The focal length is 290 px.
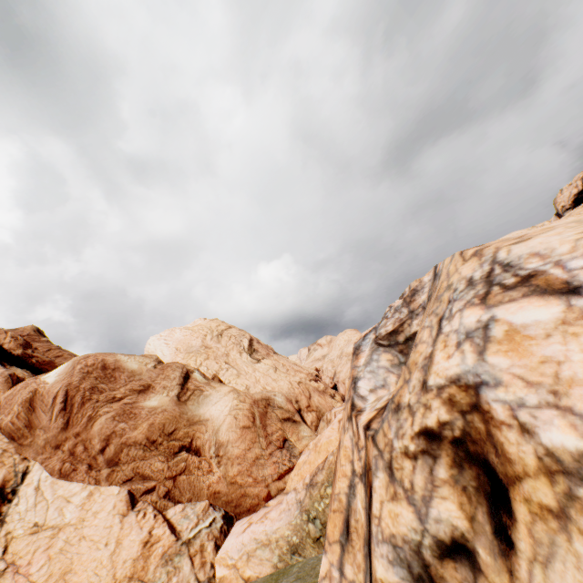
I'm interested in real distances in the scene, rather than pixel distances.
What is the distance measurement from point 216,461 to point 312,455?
580 cm

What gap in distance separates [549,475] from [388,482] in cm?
236

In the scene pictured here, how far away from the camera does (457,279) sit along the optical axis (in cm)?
516

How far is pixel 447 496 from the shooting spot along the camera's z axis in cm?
392

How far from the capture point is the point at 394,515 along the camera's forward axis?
172 inches

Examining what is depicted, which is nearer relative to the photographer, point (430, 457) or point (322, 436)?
point (430, 457)

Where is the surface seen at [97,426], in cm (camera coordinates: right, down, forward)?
(-1116, 777, 1673)

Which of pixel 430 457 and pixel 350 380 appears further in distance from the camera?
pixel 350 380

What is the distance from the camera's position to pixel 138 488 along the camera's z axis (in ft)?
51.7

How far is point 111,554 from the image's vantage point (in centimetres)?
1256

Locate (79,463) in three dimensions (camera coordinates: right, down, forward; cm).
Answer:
(-1145, 928, 1576)

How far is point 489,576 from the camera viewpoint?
333 cm

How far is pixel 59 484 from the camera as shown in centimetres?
1530

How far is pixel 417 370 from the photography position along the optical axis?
500 centimetres

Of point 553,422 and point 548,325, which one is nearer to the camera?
point 553,422

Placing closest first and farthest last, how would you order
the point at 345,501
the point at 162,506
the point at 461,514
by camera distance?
1. the point at 461,514
2. the point at 345,501
3. the point at 162,506

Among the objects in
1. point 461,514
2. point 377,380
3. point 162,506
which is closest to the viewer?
point 461,514

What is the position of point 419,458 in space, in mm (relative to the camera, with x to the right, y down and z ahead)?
(1881, 2457, 4285)

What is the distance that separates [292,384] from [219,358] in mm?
7583

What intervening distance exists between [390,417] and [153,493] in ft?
54.5

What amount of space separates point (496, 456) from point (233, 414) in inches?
692

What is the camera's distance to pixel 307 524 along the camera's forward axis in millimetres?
12781

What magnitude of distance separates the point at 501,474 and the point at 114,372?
21.6 m
